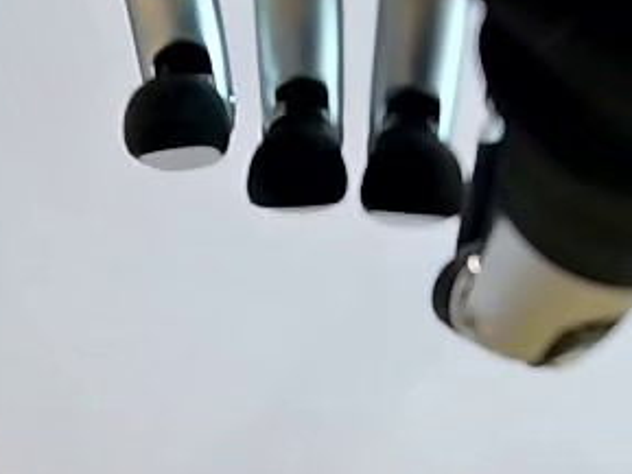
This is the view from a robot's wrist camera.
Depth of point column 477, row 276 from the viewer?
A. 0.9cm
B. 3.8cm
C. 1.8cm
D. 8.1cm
D. 8.1cm

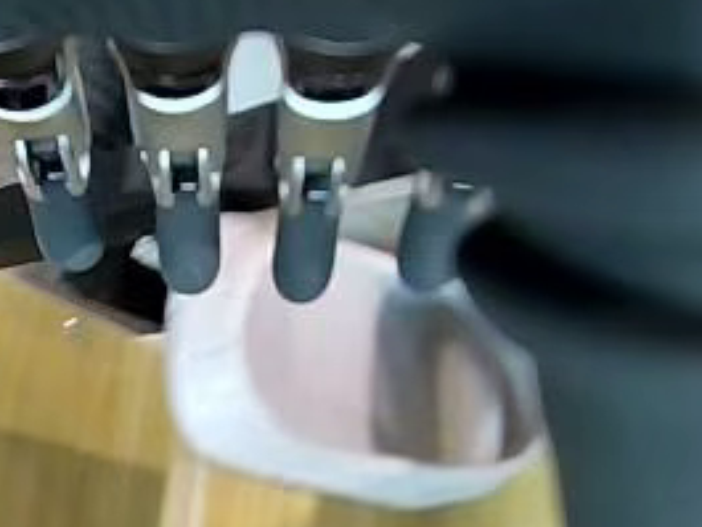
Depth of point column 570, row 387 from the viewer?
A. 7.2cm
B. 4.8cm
A. 7.2cm

